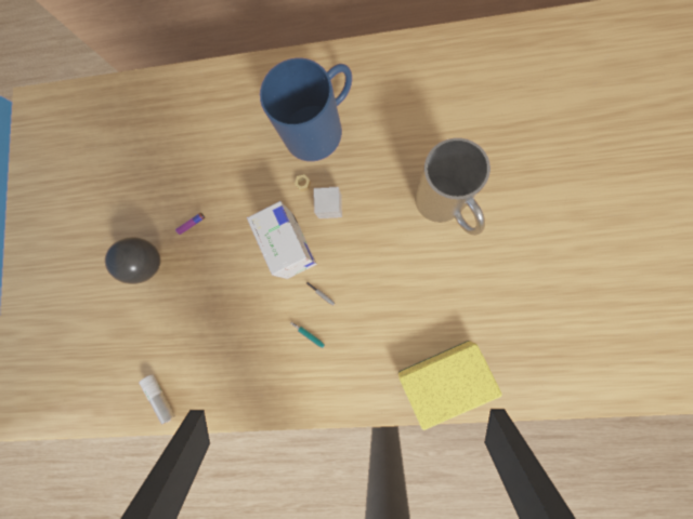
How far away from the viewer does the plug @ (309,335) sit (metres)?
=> 0.446 m
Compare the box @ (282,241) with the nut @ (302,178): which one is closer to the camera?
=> the box
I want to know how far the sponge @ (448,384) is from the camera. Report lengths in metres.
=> 0.399 m
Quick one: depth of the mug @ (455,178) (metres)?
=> 0.451 m
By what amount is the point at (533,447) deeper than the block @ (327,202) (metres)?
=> 0.776 m
